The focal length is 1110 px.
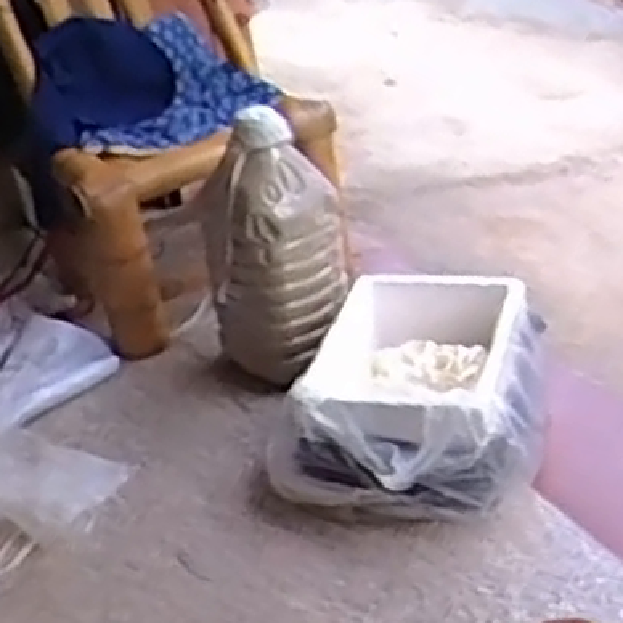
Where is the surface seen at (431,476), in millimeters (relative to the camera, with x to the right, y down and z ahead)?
(148, 205, 1364)

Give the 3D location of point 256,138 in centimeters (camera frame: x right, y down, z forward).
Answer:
(-7.9, -25.2, 167.1)

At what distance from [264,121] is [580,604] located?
2.770ft

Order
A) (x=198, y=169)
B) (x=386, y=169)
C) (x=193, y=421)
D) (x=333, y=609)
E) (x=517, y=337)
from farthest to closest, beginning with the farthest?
(x=386, y=169)
(x=198, y=169)
(x=193, y=421)
(x=517, y=337)
(x=333, y=609)

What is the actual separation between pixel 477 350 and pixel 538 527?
0.930 ft

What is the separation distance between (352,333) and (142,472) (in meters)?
0.362

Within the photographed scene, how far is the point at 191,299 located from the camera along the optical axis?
2008mm

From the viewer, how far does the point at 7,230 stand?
226.0 cm

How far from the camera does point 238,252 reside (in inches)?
66.83

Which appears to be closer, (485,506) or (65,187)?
(485,506)

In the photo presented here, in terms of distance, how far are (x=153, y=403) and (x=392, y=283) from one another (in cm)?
41.6

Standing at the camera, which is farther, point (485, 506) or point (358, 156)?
point (358, 156)

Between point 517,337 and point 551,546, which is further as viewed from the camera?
point 517,337

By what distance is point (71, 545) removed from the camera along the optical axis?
4.772ft

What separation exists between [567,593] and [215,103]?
1.156 meters

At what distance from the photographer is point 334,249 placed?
5.732 feet

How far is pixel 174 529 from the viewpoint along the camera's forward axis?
1.483 meters

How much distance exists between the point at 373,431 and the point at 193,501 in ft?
0.974

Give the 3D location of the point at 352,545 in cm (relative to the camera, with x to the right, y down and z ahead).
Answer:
(5.2, 29.8, 139.9)

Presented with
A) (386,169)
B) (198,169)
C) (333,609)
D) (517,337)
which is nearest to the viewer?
(333,609)

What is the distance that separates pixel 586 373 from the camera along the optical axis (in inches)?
67.27

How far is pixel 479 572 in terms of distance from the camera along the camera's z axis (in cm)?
132.0

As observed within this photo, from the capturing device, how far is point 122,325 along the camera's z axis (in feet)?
6.293
